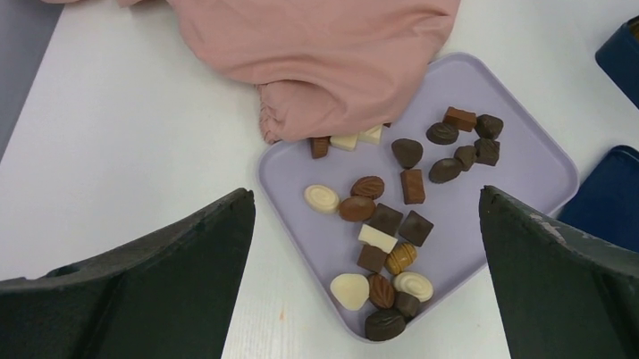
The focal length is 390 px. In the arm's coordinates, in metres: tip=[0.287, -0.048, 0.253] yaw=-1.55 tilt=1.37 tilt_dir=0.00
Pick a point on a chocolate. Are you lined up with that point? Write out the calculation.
Chocolate: pixel (386, 219)
Going straight down, the gripper lands at: (346, 281)
Error right in the image: about 0.038 m
Error up in the image: about 0.058 m
Image right, in the arm's axes = (cos(yaw), sin(yaw)) = (cos(-1.55), sin(-1.55)) = (0.021, -1.000)
Image up, in the arm's axes = (-sin(yaw), cos(yaw)) = (1.000, 0.021)
Move = error right * image right + error up * image up = 0.038 * (0.021, -1.000) + 0.058 * (1.000, 0.021) = (0.059, -0.037) m
Goal = tip + move = (0.287, -0.048) + (0.059, -0.037) = (0.346, -0.085) m
Length of the move = sqrt(0.059^2 + (-0.037)^2) = 0.070 m
Lined up (within 0.02 m)? 0.070 >= 0.02, so no
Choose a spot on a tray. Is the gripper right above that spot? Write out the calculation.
Tray: pixel (531, 172)
Going straight down, the gripper lands at: (346, 281)
Error right in the image: about 0.207 m
Error up in the image: about 0.122 m
Image right, in the arm's axes = (cos(yaw), sin(yaw)) = (cos(-1.55), sin(-1.55)) = (0.021, -1.000)
Image up, in the arm's axes = (-sin(yaw), cos(yaw)) = (1.000, 0.021)
Move = error right * image right + error up * image up = 0.207 * (0.021, -1.000) + 0.122 * (1.000, 0.021) = (0.126, -0.204) m
Goal = tip + move = (0.287, -0.048) + (0.126, -0.204) = (0.413, -0.252) m
Length of the move = sqrt(0.126^2 + (-0.204)^2) = 0.240 m
Lined up (within 0.02 m)? 0.240 >= 0.02, so no
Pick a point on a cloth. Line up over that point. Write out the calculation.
Cloth: pixel (325, 11)
Going straight down, the gripper lands at: (346, 281)
Error right in the image: about -0.032 m
Error up in the image: about 0.296 m
Image right, in the arm's axes = (cos(yaw), sin(yaw)) = (cos(-1.55), sin(-1.55)) = (0.021, -1.000)
Image up, in the arm's axes = (-sin(yaw), cos(yaw)) = (1.000, 0.021)
Move = error right * image right + error up * image up = -0.032 * (0.021, -1.000) + 0.296 * (1.000, 0.021) = (0.295, 0.038) m
Goal = tip + move = (0.287, -0.048) + (0.295, 0.038) = (0.582, -0.010) m
Length of the move = sqrt(0.295^2 + 0.038^2) = 0.297 m
Lined up before moving (within 0.02 m)? 0.297 >= 0.02, so no
